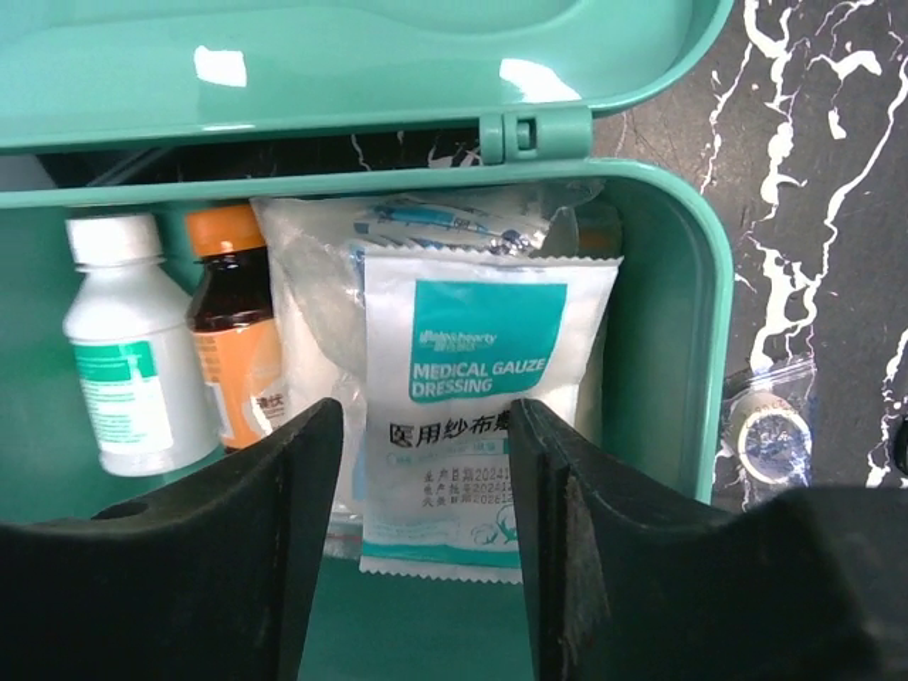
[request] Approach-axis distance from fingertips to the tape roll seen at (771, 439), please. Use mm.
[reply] about 28 mm
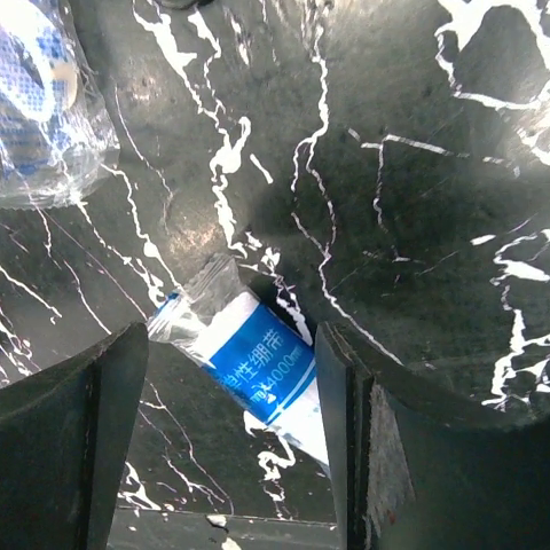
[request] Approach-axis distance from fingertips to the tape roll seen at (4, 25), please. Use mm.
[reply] about 74 mm
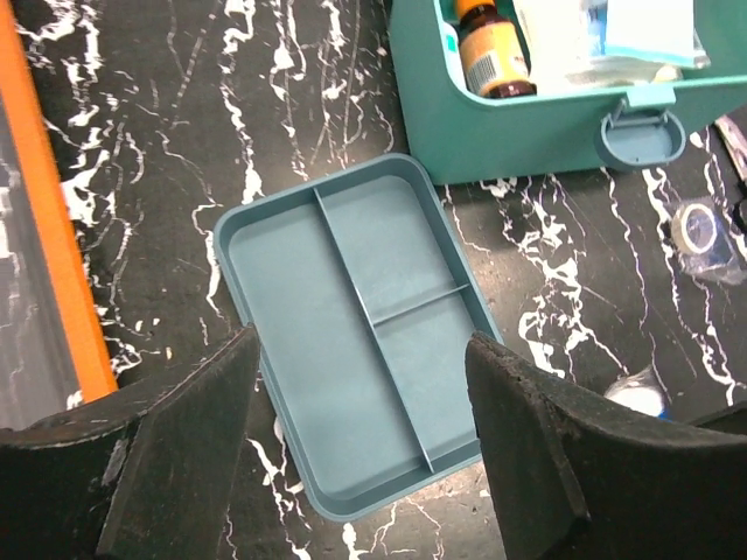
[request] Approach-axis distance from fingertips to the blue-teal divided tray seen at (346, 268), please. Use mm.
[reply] about 131 mm
